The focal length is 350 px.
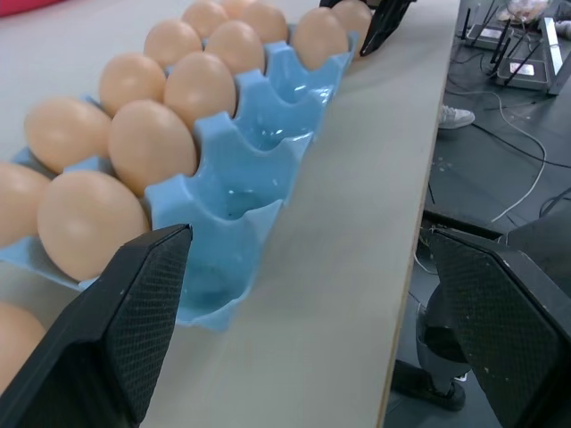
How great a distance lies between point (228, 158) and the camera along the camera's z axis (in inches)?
6.62

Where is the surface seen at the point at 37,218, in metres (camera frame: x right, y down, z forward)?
(-0.093, 0.001, 0.131)

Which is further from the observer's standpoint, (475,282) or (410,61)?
(410,61)

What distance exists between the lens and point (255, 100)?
19.4 cm

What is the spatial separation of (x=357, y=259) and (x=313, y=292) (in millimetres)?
28

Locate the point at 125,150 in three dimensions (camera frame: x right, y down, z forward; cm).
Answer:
(-6.9, -2.8, 15.1)

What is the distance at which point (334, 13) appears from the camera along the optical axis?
0.748 ft

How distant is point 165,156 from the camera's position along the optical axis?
0.15 m

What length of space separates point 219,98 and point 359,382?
147 mm

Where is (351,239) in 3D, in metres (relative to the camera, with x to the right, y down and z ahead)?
(0.034, 0.012, 0.180)

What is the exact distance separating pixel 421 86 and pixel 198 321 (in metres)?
0.24

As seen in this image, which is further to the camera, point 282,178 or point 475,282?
point 282,178

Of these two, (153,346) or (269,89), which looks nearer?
(153,346)

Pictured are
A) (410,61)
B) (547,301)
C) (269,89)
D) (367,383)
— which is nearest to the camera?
(547,301)

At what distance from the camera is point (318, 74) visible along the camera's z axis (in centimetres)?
21.7

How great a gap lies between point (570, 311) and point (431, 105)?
22.3 cm

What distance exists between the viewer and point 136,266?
0.07m

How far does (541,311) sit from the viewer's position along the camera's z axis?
6.1 cm

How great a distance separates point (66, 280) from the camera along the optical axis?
0.14 metres

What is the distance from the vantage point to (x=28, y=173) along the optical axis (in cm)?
14.9

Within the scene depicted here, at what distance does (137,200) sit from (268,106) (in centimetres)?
8.9

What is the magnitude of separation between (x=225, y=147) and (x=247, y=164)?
1.3 centimetres

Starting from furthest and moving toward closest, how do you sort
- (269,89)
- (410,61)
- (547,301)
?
(410,61)
(269,89)
(547,301)
